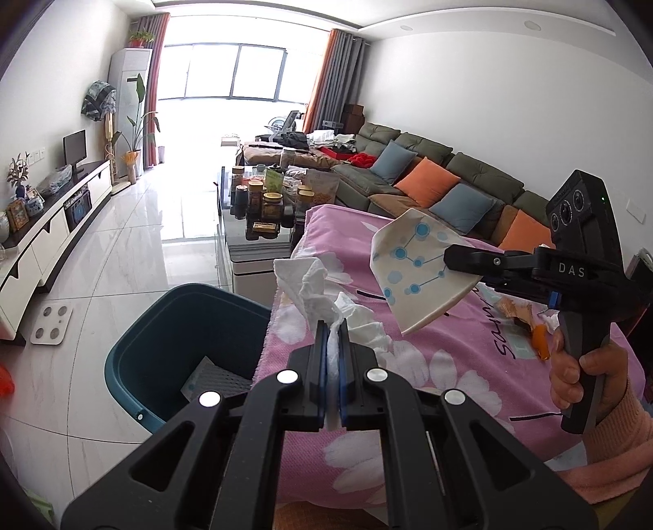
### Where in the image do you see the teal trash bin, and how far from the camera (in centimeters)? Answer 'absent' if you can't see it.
column 163, row 326, 25.7 cm

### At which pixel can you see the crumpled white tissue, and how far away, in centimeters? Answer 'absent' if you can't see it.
column 314, row 292, 13.8 cm

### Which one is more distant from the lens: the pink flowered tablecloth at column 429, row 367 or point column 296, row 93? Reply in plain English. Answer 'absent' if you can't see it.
As for the pink flowered tablecloth at column 429, row 367 and point column 296, row 93, the farther away is point column 296, row 93.

